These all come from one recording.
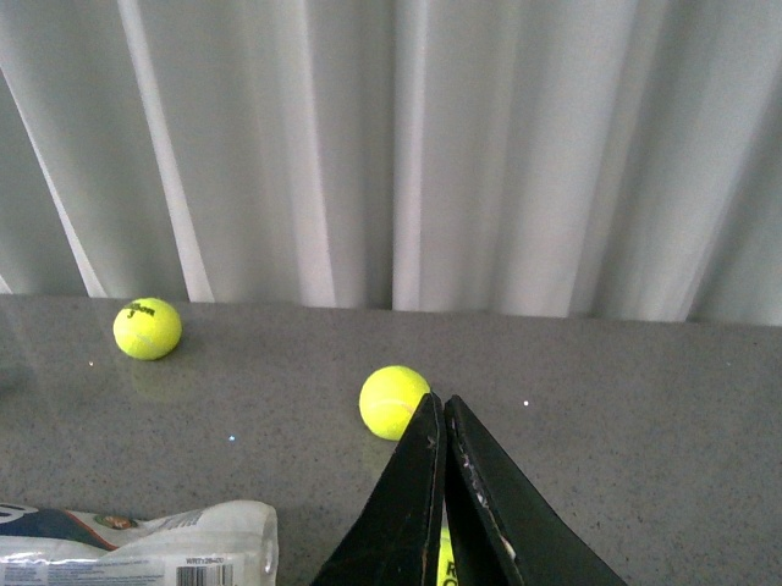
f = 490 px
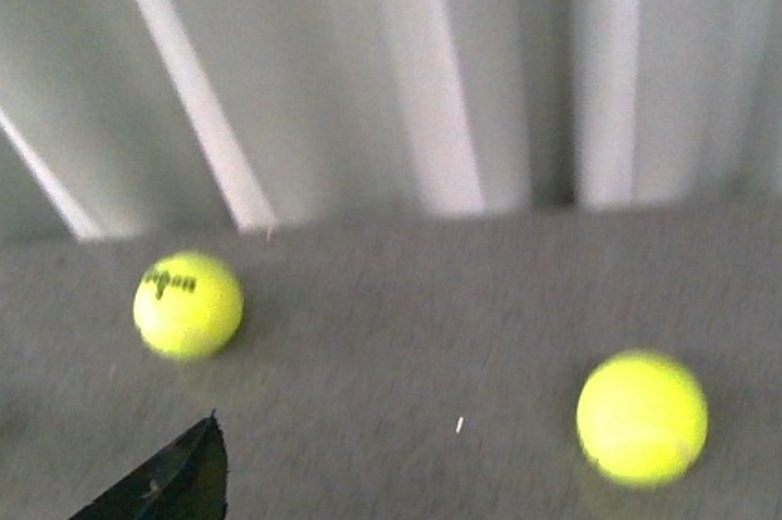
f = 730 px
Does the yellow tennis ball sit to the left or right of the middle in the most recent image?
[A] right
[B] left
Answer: [A] right
